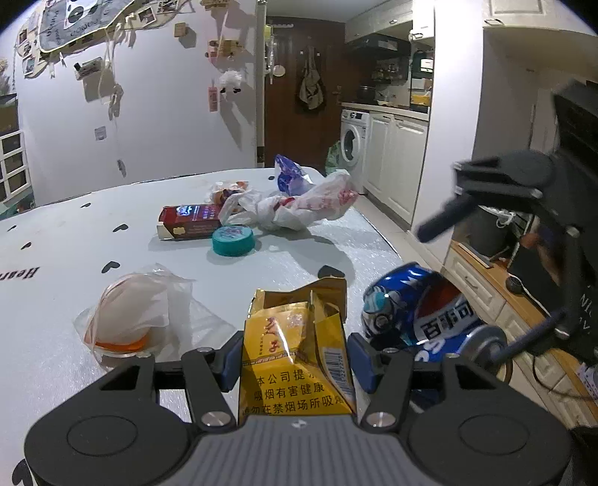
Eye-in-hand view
### What depth does the camera see the crushed blue Pepsi can at <418, 314> at, in millimeters? Roughly is fine. Reply in plain English. It may not be in the frame, in which case answer "N/A".
Roughly 181 millimeters.

### Point to the crumpled yellow cigarette pack. It may not be in the frame, in which case answer "N/A".
<292, 332>

### Find the blue bag and give the pixel. It may not be in the frame, in which case answer "N/A".
<287, 175>

